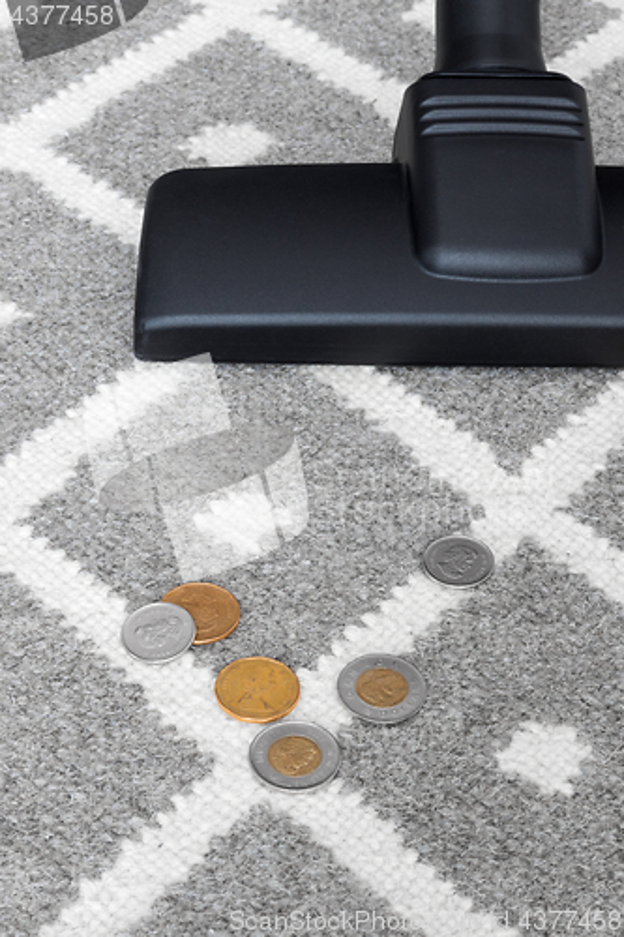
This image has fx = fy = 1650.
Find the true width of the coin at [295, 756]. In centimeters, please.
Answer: roughly 2.8cm
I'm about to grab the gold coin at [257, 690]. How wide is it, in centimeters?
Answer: roughly 2.7cm
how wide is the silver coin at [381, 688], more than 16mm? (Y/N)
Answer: Y
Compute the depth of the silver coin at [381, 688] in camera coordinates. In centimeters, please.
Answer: roughly 52.3cm
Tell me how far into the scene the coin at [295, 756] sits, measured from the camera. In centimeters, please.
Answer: roughly 50.8cm
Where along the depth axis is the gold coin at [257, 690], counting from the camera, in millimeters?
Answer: roughly 522mm
